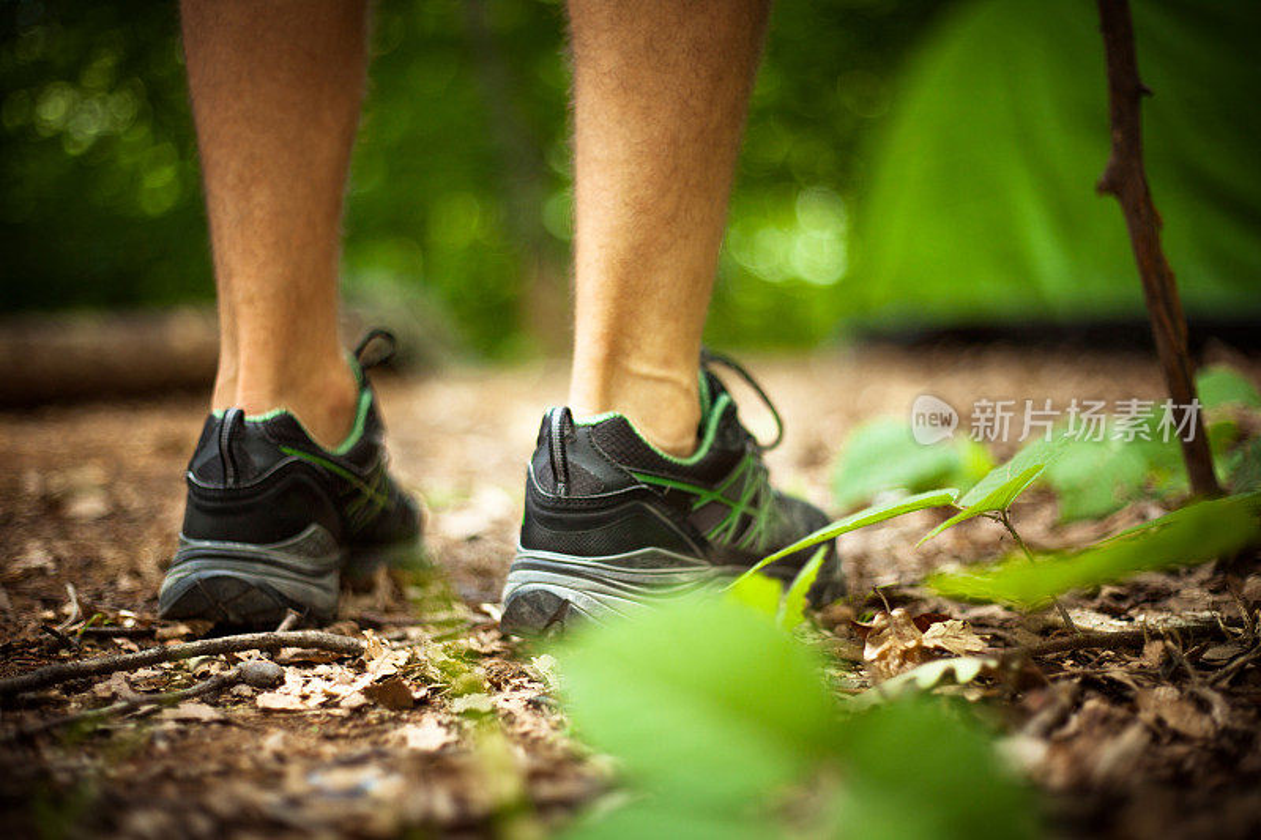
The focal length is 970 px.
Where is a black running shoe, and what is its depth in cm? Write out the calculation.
Location: (650, 517)
Edges: (520, 542), (810, 505)
Size in the image = √((810 - 520)² + (542 - 505)²) = 292 px
Actual size ≈ 15.1 cm
Distance from the camera = focal length × actual size / size in the image = 970 × 15.1 / 292 = 50.2 cm
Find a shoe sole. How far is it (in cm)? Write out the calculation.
Location: (617, 587)
Edges: (503, 596), (834, 571)
Size in the image = √((834 - 503)² + (596 - 571)²) = 332 px
Actual size ≈ 16.8 cm
Distance from the camera = focal length × actual size / size in the image = 970 × 16.8 / 332 = 49.1 cm
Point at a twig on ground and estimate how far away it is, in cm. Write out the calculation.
Location: (1105, 640)
Edges: (990, 654), (1220, 628)
Size in the image = √((1220 - 990)² + (654 - 628)²) = 231 px
Actual size ≈ 10.5 cm
Distance from the camera = focal length × actual size / size in the image = 970 × 10.5 / 231 = 44.1 cm
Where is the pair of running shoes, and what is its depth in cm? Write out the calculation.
Location: (566, 530)
Edges: (183, 525), (817, 511)
Size in the image = √((817 - 183)² + (525 - 511)²) = 634 px
Actual size ≈ 33.9 cm
Distance from the camera = focal length × actual size / size in the image = 970 × 33.9 / 634 = 51.9 cm
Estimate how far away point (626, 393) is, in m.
0.51
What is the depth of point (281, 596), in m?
0.51
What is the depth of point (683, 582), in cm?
51.5
